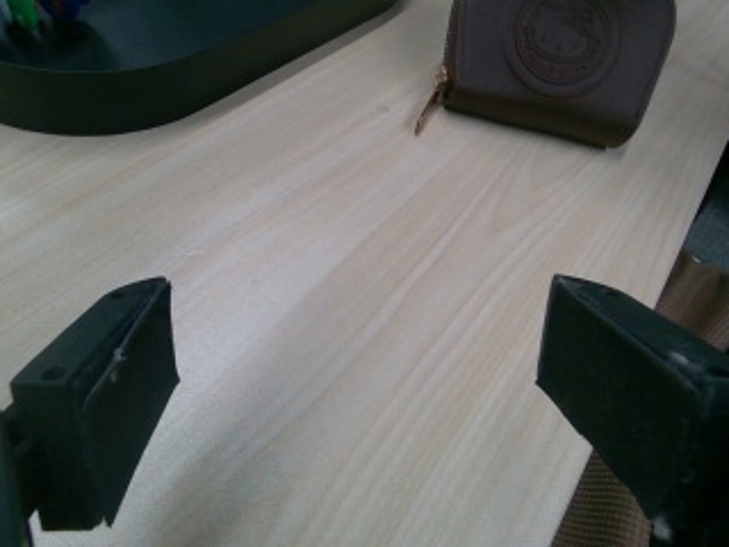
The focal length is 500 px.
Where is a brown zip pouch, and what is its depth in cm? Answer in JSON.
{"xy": [552, 62], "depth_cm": 24.6}
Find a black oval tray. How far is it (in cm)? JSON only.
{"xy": [112, 74], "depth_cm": 17.8}
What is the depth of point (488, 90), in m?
0.245
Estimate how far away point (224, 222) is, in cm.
18.9
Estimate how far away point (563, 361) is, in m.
0.088
